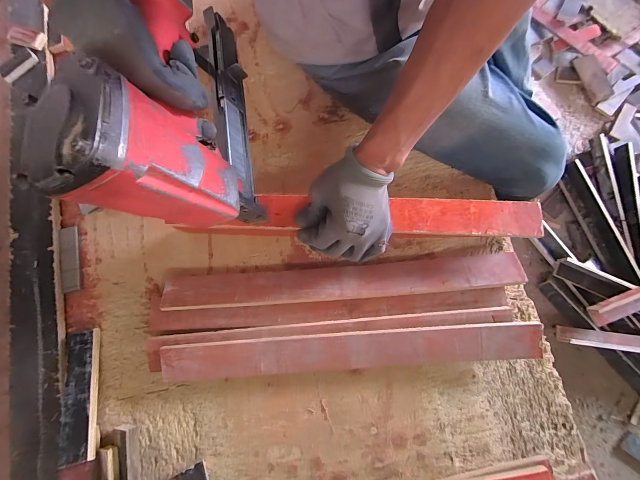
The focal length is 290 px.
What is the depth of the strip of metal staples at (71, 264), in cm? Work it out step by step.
Edges: (68, 227), (71, 292)
Physical span ≈ 10.1 cm
Apparent span = √((71 - 68)² + (292 - 227)²) = 65 px
Distance from the camera = focal length × physical span / apparent span = 290 × 10.1 / 65 = 45.1 cm
